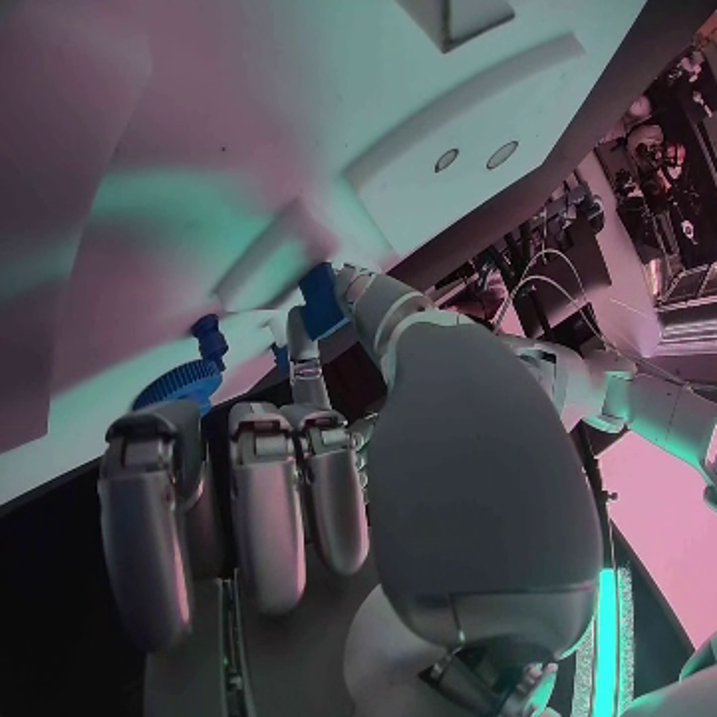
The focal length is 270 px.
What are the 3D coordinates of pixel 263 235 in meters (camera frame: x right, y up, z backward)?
(-0.036, 0.038, -0.095)

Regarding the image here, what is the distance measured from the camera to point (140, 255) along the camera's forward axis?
61 mm

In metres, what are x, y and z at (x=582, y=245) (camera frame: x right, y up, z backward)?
(1.098, 0.467, -0.999)

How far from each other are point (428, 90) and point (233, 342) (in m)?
0.156

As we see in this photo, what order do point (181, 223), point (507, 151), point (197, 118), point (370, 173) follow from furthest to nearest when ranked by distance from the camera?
point (507, 151) > point (370, 173) > point (181, 223) > point (197, 118)

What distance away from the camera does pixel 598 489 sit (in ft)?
1.494

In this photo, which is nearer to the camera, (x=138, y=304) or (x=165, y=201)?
(x=165, y=201)

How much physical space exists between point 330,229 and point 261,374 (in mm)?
219

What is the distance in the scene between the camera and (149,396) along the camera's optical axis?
128mm

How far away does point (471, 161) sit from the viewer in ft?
0.381

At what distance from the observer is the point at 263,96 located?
5.0 cm

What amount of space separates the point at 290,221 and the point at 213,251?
0.029 m

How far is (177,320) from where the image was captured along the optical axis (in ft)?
0.338

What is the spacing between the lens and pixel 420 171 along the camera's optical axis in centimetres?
10.3

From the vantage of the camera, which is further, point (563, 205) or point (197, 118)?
point (563, 205)

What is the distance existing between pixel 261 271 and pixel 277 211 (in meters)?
0.022

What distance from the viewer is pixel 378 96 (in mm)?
67
